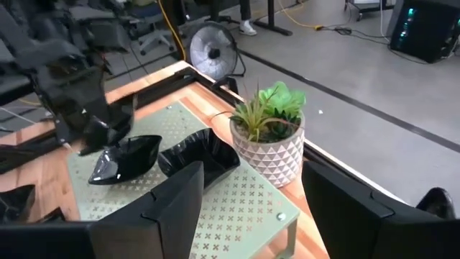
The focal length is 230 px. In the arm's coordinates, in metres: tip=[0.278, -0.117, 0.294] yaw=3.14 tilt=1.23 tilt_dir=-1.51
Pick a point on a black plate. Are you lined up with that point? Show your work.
Black plate: at (126, 160)
Where the gripper would land if lowered vertically: below the image
Gap right in the image ≈ -0.187 m
Gap up in the image ≈ 0.149 m
Image right, in the arm's axes = (cos(yaw), sin(yaw)) = (cos(3.14), sin(3.14)) = (-1.000, 0.002)
Image up, in the arm's axes = (-sin(yaw), cos(yaw)) = (-0.002, -1.000)
Move = gap right × image right + gap up × image up = -0.187 × (-1.000, 0.002) + 0.149 × (-0.002, -1.000) = (0.187, -0.149) m
New position = tip + move = (0.278, -0.117) + (0.187, -0.149) = (0.465, -0.266) m
Distance to move = √(0.187² + (-0.149)²) = 0.239 m
Lined up (within 0.02 m)? 0.239 ≥ 0.02, so no
